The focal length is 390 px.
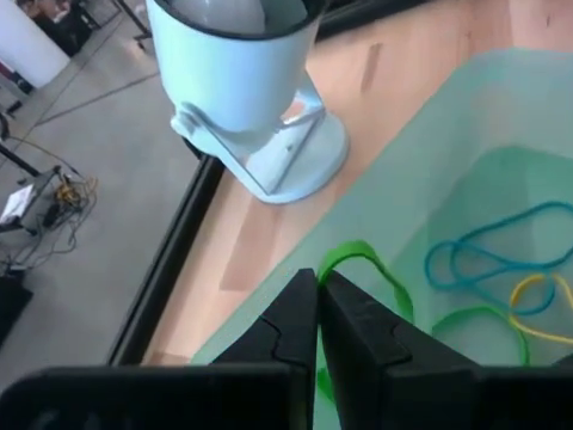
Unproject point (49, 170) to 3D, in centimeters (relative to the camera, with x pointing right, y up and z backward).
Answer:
(-178.9, 33.7, -288.1)

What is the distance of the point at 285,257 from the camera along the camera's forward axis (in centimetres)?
29.4

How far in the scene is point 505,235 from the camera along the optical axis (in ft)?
0.727

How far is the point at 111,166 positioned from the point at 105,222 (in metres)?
0.548

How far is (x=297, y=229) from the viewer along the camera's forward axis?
306 mm

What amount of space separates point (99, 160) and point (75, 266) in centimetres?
96.1

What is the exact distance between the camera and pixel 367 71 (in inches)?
15.32

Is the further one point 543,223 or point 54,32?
point 54,32

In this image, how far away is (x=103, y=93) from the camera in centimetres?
359.3

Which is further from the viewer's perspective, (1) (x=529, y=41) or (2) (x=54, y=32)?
(2) (x=54, y=32)

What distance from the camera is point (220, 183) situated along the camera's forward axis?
1.289 ft

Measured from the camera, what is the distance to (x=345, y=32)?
457 millimetres

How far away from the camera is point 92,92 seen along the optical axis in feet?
12.393

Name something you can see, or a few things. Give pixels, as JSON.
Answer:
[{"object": "single green rubber band", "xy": [367, 274]}]

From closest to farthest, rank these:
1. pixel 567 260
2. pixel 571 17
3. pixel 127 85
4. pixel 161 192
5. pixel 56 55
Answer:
pixel 567 260, pixel 571 17, pixel 161 192, pixel 127 85, pixel 56 55

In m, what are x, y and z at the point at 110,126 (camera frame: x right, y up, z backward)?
(-1.389, 0.701, -3.028)

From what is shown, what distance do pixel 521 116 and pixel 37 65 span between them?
512.8cm

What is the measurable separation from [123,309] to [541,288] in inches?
68.91
